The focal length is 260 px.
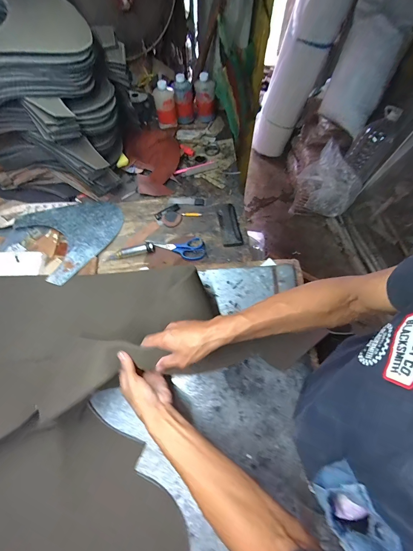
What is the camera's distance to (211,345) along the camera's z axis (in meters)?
0.406

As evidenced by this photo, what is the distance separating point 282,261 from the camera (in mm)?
646

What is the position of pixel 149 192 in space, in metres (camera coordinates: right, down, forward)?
(-0.190, -0.276, 0.855)

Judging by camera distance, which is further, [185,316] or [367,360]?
[185,316]

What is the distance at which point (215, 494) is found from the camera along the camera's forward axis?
0.335 m

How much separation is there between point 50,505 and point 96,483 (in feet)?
0.272

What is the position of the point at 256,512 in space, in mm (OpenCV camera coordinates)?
(61, 292, 316)

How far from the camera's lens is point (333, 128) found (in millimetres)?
1632

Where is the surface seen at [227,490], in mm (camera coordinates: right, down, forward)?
(27, 282, 335)

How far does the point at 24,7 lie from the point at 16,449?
0.954 metres

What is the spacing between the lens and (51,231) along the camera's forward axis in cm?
77.8

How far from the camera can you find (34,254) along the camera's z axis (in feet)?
2.280

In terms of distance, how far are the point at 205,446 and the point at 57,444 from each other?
354 mm

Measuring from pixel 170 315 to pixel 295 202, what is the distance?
1519mm

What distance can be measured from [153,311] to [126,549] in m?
0.435

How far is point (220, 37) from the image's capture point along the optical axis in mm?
820

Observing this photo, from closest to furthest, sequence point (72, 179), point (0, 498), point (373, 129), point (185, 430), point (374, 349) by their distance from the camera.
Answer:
point (374, 349)
point (185, 430)
point (0, 498)
point (72, 179)
point (373, 129)

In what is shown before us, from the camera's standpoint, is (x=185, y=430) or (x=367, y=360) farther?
(x=185, y=430)

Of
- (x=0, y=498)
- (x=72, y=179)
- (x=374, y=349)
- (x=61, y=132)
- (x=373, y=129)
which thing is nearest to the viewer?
(x=374, y=349)

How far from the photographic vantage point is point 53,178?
32.22 inches

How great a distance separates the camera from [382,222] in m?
1.685

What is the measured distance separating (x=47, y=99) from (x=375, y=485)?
0.892 metres

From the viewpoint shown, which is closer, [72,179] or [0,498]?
[0,498]
